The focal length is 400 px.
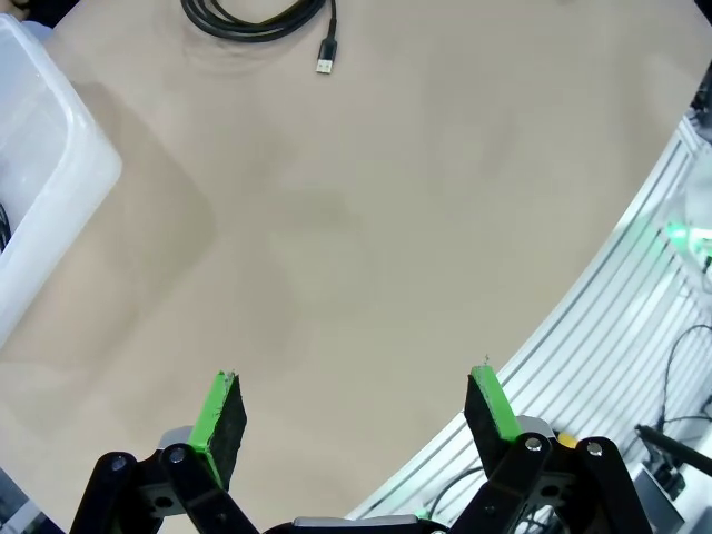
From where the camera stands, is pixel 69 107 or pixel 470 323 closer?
pixel 69 107

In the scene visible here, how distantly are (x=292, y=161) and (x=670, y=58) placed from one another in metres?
0.52

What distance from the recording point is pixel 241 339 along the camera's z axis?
339 mm

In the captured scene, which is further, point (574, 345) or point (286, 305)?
point (574, 345)

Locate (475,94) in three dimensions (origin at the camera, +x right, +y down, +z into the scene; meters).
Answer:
(0.113, -0.170, 0.343)

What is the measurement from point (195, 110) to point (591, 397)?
66.2 centimetres

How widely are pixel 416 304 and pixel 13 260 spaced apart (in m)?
0.33

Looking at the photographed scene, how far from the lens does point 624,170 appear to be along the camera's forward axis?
36.6 centimetres

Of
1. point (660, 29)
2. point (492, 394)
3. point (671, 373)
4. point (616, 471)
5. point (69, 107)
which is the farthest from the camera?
point (671, 373)

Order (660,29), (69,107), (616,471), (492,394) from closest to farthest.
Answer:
(616,471), (492,394), (69,107), (660,29)

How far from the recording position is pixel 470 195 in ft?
1.15

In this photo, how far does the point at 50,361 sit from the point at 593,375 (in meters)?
0.72

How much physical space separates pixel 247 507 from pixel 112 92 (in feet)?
1.41

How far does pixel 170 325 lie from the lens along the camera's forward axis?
0.33m

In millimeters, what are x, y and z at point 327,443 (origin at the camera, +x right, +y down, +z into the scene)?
(-26, 158, 353)

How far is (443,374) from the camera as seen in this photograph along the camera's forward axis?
36.0 cm

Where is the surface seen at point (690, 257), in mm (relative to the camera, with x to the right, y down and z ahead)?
(588, -29, 533)

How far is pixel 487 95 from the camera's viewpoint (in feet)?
1.13

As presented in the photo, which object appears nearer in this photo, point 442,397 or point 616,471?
point 616,471

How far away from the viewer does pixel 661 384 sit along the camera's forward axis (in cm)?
56.6

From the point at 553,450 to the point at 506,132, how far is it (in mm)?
326

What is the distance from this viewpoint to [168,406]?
1.102ft

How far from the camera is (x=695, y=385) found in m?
0.58
